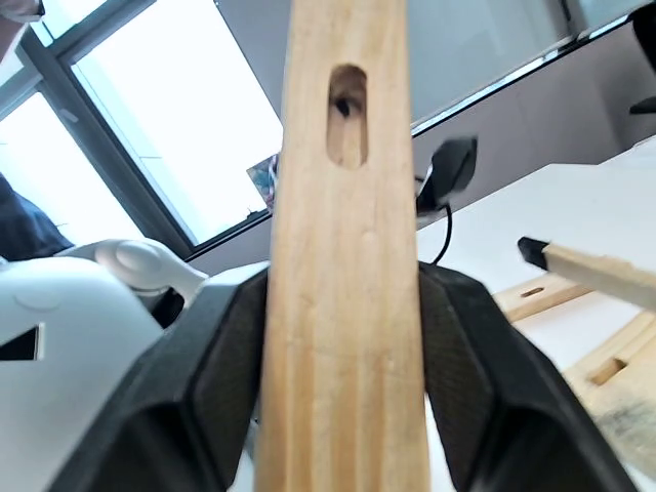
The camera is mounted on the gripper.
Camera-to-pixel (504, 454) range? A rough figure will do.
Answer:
60 millimeters.
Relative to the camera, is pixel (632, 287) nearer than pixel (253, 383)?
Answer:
No.
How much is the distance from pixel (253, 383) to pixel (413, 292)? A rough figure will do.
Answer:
46 millimeters.
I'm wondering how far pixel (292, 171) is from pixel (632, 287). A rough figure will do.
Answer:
204 millimeters.
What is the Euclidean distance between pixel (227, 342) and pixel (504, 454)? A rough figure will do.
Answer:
58 millimeters.
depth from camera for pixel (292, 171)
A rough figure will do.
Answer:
83 millimeters.
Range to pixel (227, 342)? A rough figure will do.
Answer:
63 millimeters.
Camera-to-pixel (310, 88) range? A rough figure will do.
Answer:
88 millimeters.
